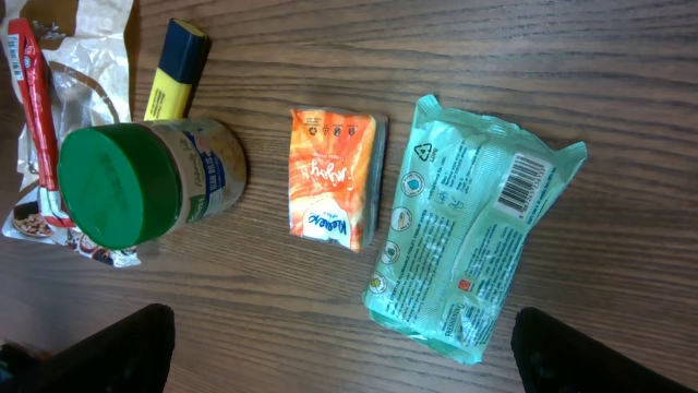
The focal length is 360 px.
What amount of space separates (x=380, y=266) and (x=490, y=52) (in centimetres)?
12.0

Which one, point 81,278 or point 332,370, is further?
point 81,278

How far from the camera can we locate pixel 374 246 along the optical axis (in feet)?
0.722

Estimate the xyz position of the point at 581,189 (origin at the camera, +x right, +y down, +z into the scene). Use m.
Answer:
(0.114, -0.003, 0.169)

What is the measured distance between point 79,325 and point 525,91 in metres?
0.485

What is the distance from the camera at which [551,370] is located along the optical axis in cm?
7.8

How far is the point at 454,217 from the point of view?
17.7 cm

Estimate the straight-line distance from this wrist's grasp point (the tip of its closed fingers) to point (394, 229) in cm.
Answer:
9.3

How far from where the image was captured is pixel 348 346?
0.247m

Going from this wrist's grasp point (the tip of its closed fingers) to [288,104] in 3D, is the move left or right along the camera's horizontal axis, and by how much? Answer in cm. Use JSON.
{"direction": "left", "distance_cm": 3.5}

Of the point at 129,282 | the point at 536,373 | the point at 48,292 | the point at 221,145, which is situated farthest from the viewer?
the point at 48,292

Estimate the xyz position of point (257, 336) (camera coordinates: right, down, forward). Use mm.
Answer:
(-70, 113, 281)

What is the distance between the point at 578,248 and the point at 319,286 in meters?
0.156

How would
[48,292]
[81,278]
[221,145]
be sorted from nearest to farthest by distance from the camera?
[221,145] → [81,278] → [48,292]

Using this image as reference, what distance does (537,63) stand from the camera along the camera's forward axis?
0.537ft

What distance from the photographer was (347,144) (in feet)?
0.590

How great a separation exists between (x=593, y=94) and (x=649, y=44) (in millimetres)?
26

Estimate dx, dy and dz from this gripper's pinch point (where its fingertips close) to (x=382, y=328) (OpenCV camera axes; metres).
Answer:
(0.024, 0.053, 0.138)

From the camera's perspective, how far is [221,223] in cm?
26.7

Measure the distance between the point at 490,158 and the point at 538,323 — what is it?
9.7cm

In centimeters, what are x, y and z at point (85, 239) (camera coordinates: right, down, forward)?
(-21.5, 3.7, 28.9)

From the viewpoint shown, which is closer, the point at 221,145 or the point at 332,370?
the point at 221,145

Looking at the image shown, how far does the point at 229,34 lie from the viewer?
0.224 m

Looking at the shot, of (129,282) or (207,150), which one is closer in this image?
(207,150)

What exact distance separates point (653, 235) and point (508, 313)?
0.079m

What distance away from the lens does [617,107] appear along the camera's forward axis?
6.14 inches

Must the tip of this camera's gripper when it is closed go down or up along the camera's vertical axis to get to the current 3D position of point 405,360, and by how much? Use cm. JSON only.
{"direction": "down", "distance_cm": 7.4}
